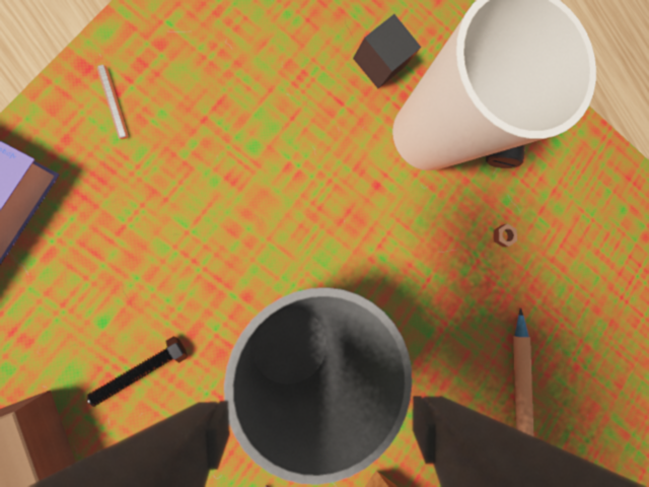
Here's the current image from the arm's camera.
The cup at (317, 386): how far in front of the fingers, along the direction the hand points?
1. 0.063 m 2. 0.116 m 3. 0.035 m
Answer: 2
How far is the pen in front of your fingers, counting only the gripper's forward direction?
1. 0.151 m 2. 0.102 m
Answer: 1
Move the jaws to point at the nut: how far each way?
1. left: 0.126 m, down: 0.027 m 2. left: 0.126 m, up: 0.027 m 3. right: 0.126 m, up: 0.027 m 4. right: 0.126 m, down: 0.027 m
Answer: 3
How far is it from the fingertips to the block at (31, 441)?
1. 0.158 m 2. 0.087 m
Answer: 1
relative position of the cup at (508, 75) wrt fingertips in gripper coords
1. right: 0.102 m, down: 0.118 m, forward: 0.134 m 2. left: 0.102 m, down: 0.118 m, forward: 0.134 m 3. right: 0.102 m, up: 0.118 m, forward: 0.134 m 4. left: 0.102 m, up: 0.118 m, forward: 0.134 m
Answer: 3
